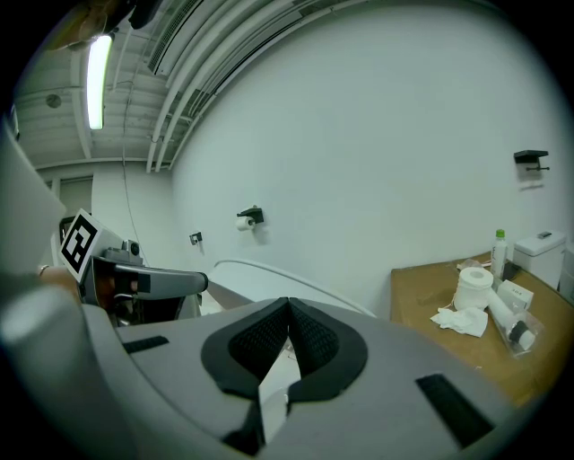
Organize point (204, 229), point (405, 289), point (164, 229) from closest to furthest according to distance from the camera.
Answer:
point (405, 289) < point (204, 229) < point (164, 229)

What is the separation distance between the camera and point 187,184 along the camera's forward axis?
1610mm

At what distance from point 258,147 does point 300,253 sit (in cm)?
77.9

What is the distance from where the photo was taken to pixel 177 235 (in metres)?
2.134

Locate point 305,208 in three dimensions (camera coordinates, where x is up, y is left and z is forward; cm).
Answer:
(12.6, -9.9, 74.7)

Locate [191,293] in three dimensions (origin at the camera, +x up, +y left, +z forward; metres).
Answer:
(-0.072, 0.112, 0.129)

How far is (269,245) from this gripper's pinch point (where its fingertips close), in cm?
84.3

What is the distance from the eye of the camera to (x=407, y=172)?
448 mm

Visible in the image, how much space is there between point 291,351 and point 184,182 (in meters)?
2.356

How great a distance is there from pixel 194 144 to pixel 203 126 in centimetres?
29.2

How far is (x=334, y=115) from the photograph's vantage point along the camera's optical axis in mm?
561

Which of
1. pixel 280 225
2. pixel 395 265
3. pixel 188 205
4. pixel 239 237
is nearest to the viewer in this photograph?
pixel 395 265

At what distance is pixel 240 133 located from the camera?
926 millimetres

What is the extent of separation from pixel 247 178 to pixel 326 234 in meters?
0.696

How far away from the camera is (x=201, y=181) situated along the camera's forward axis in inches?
53.85

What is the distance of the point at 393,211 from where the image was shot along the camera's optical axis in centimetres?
51.3

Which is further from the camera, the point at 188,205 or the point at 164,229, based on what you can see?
the point at 164,229

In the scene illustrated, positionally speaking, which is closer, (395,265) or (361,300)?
(395,265)

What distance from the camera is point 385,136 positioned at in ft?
1.521

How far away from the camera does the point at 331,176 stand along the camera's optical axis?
64.0cm

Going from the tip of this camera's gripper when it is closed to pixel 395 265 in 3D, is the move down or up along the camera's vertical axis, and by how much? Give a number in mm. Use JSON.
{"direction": "down", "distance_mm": 110}

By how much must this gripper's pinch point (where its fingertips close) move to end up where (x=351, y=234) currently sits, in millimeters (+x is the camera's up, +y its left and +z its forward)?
(35, -323, 529)

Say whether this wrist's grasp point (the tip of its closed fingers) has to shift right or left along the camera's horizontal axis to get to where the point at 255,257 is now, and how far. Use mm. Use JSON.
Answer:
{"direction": "left", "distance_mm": 251}

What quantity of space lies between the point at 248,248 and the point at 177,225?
206.6cm

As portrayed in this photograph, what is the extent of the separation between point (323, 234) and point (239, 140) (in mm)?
989

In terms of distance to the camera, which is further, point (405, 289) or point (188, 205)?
point (188, 205)

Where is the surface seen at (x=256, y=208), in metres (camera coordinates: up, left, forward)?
(0.151, 0.215, 0.893)
